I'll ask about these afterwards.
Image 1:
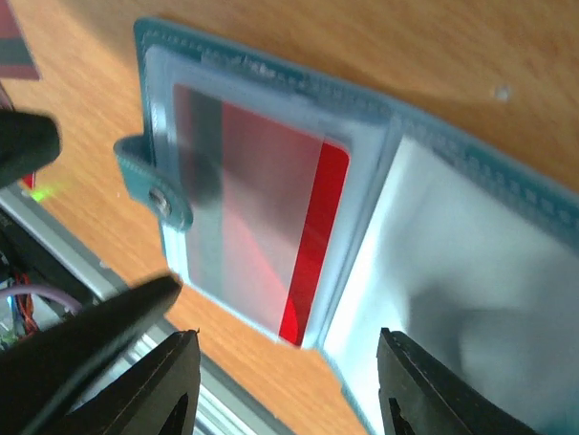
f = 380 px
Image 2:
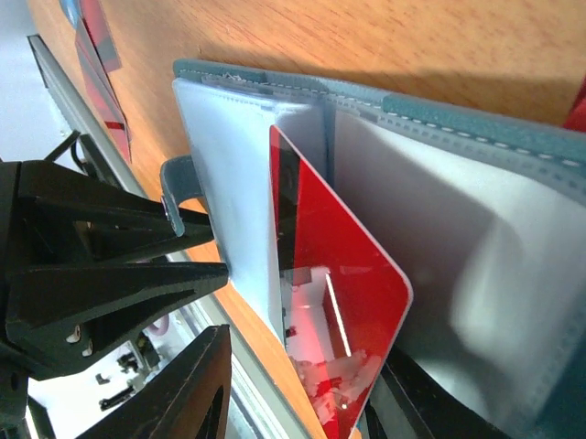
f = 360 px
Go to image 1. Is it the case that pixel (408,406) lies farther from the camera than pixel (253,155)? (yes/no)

no

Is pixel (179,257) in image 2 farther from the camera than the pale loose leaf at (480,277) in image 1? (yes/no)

yes

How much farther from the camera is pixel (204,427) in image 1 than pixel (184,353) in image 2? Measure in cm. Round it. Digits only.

21

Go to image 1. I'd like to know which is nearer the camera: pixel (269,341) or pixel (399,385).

pixel (399,385)

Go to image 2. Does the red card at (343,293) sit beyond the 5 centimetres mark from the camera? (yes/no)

yes

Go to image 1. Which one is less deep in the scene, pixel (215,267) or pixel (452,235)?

pixel (452,235)

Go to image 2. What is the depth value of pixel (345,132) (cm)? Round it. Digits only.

8

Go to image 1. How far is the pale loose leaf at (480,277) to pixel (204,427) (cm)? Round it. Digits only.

27

